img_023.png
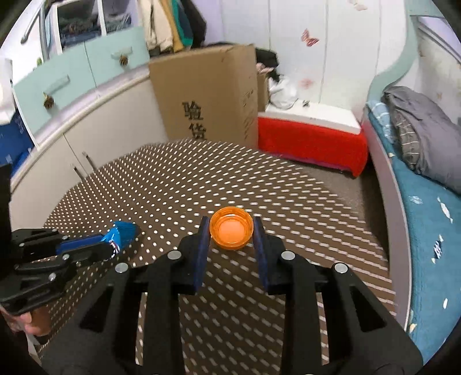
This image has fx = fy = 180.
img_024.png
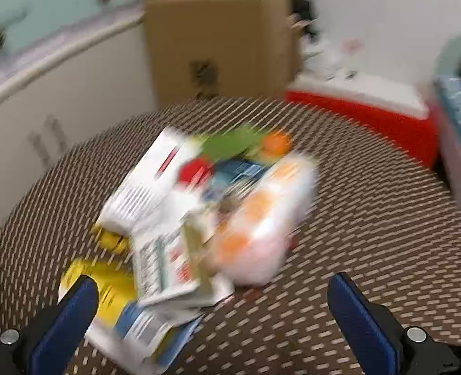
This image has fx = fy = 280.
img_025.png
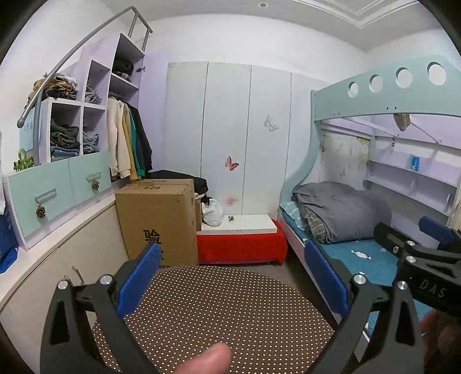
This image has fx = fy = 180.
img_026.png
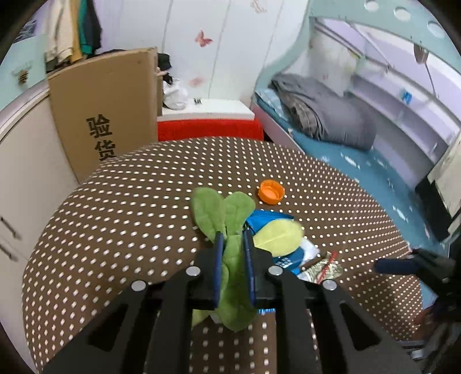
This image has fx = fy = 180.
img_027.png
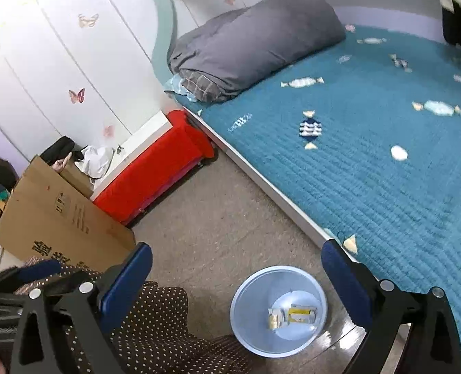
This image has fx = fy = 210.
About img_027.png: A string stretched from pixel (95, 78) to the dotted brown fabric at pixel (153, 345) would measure 139.7 centimetres.
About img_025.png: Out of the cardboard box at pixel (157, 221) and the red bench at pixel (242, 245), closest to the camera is the cardboard box.
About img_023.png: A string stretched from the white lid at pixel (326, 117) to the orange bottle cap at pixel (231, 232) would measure 111.9 centimetres.
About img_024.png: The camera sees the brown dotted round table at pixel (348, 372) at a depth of 17.2 centimetres.
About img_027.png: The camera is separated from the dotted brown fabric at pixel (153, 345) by 23.7 centimetres.
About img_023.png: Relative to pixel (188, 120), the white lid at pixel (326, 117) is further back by 14.5 centimetres.
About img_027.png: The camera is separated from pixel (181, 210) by 119.5 centimetres.
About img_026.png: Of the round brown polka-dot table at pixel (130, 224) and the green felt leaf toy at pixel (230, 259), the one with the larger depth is the round brown polka-dot table.
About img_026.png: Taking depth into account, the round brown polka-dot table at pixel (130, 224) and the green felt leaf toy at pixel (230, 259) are 10.9 centimetres apart.
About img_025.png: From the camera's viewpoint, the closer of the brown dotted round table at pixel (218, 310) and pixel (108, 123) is the brown dotted round table at pixel (218, 310).
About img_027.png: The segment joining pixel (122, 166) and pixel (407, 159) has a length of 125.9 centimetres.
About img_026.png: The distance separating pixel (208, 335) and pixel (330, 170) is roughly 30.2 centimetres.
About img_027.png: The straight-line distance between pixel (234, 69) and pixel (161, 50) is 69.8 centimetres.
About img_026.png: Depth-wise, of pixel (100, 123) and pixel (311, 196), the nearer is pixel (311, 196).
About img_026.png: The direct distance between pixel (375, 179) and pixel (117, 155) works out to 147.3 centimetres.
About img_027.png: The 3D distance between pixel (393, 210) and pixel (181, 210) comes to 107.7 centimetres.
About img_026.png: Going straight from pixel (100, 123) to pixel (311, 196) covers 72.2 centimetres.
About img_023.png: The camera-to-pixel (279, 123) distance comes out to 102.1 centimetres.
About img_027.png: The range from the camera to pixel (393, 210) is 28.5 centimetres.
